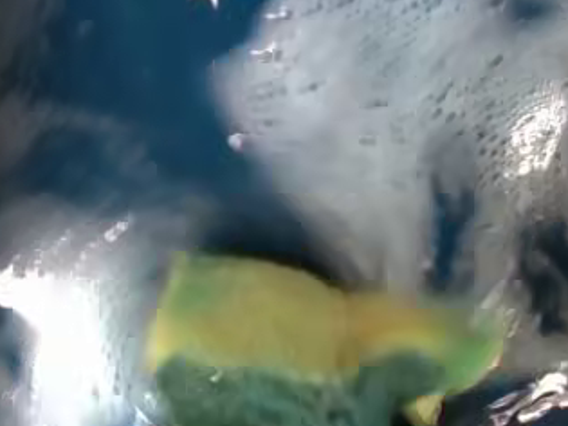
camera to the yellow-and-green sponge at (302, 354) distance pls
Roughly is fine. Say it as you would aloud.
seventy-nine millimetres
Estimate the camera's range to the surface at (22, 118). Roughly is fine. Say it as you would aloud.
ninety-three millimetres
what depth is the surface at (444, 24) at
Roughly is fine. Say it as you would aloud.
eighty-four millimetres
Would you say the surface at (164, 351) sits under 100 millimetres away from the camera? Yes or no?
yes
